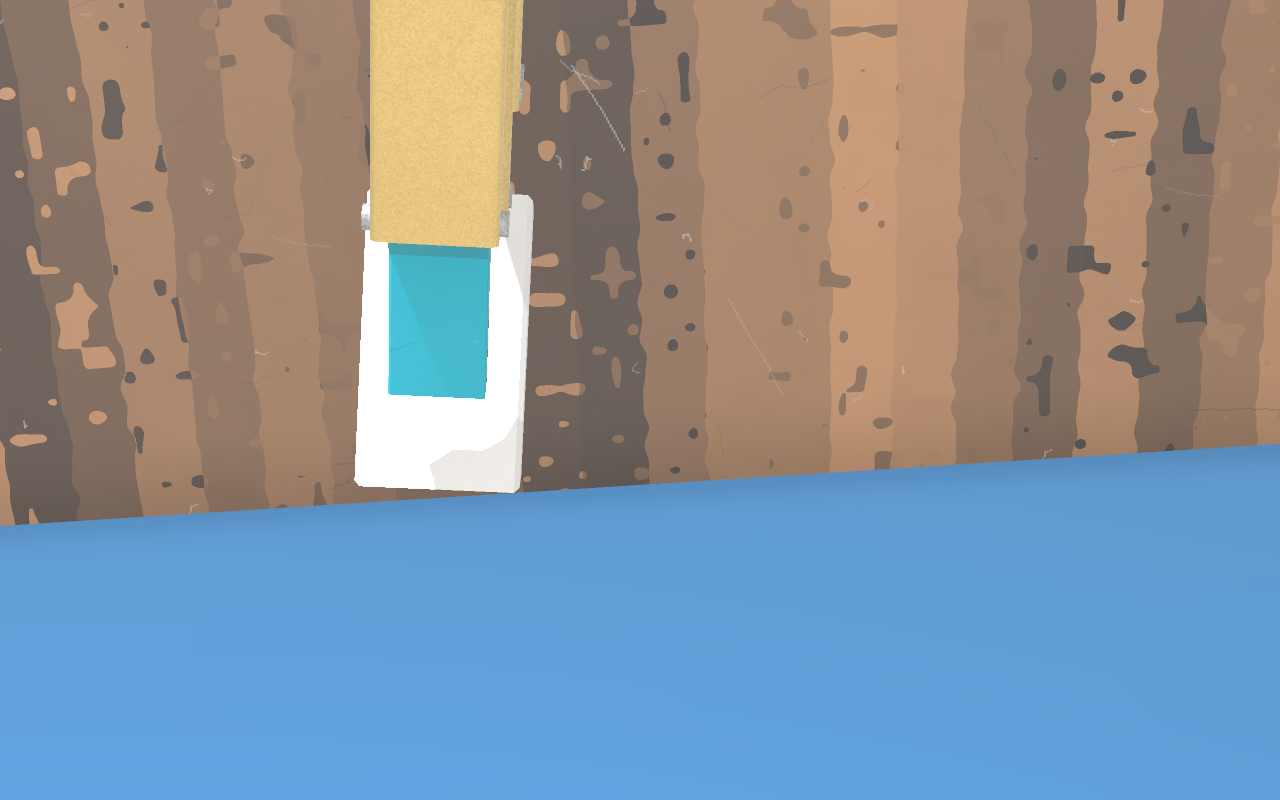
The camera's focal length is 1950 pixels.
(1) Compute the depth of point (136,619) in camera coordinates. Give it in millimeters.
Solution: That's 780 millimetres.
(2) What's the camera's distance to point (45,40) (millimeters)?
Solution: Depth: 798 millimetres.
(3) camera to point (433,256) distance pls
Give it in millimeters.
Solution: Looks like 350 millimetres.
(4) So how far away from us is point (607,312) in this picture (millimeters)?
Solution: The camera is 858 millimetres from point (607,312).
